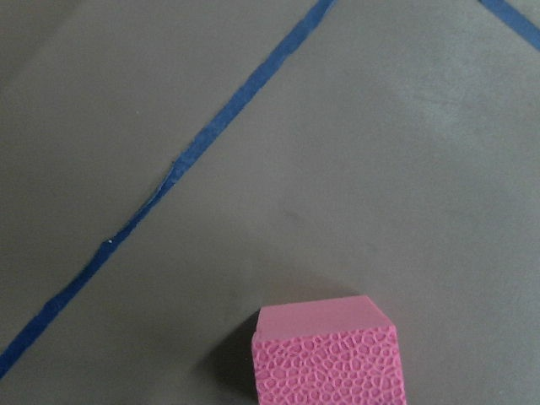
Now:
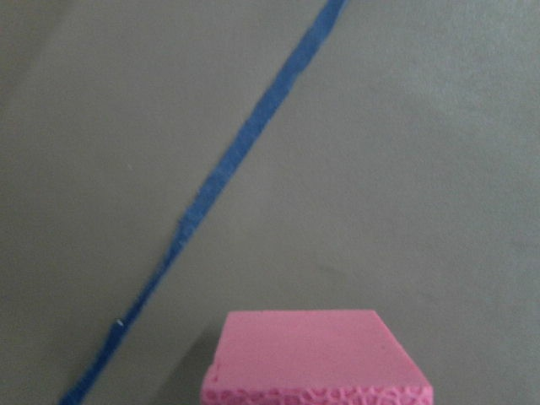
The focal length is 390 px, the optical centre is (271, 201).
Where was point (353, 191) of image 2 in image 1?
[321, 154]
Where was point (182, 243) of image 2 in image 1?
[174, 180]
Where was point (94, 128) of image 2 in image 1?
[113, 77]
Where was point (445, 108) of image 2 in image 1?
[403, 96]
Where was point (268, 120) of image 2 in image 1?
[259, 88]
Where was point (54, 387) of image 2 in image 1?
[43, 293]
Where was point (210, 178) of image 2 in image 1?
[205, 129]
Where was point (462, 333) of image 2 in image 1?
[398, 281]
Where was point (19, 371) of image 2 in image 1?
[14, 276]
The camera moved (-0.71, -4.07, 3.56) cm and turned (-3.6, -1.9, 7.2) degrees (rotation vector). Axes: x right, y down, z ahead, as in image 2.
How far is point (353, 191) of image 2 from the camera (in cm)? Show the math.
Same point in image 1: (321, 154)
Lens distortion: small
Without the rotation = (321, 154) rotated by (3.6, 1.9, -7.2) degrees = (327, 122)
Disparity in y = 122 - 191 = -69 px
Pixels from centre = 122 - 201 = -79 px
Depth = (focal length × move down - pixels from centre × move ahead) / disparity = (390 × (-4.07) - (-79) × 3.56) / (-69) = (-1587.3 - (-281.24)) / (-69) = -1306.06 / (-69) = 18.9 cm
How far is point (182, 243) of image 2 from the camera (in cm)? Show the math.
Same point in image 1: (174, 180)
Lens distortion: small
Without the rotation = (174, 180) rotated by (3.6, 1.9, -7.2) degrees = (184, 167)
Disparity in y = 167 - 243 = -76 px
Pixels from centre = 167 - 201 = -34 px
Depth = (focal length × move down - pixels from centre × move ahead) / disparity = (390 × (-4.07) - (-34) × 3.56) / (-76) = (-1587.3 - (-121.04)) / (-76) = -1466.26 / (-76) = 19.3 cm
